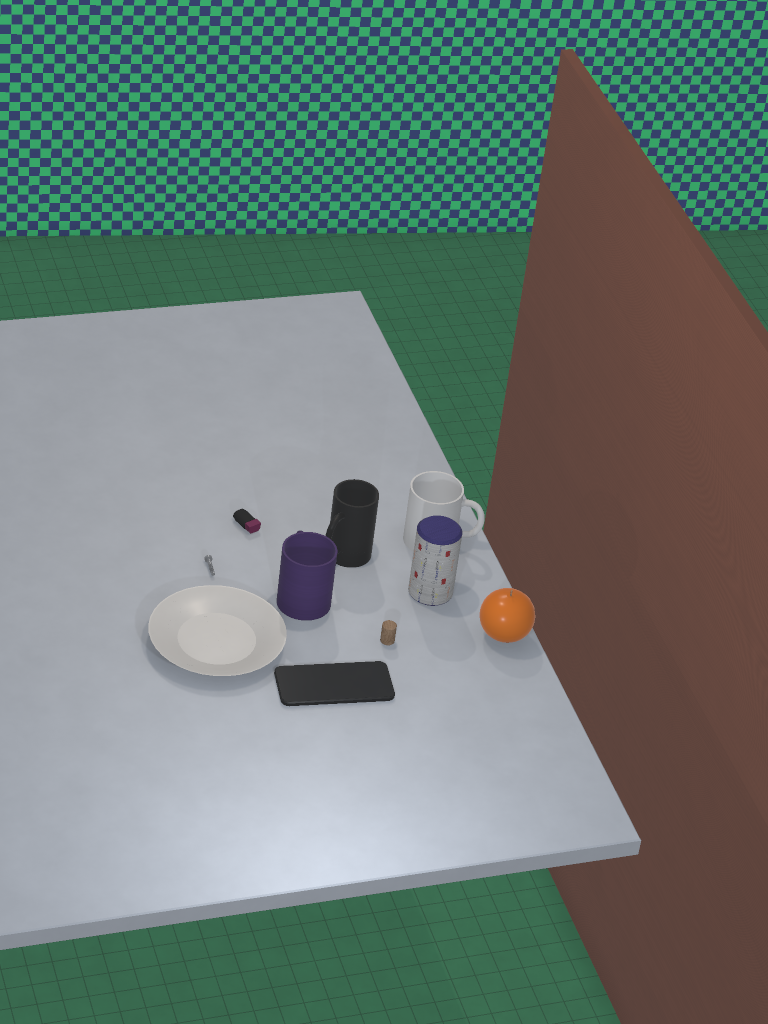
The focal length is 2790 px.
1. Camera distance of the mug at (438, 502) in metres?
roughly 4.18m
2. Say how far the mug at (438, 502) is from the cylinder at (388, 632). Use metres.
roughly 0.29m
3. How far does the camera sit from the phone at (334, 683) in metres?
roughly 3.90m
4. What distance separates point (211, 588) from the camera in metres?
roughly 4.01m
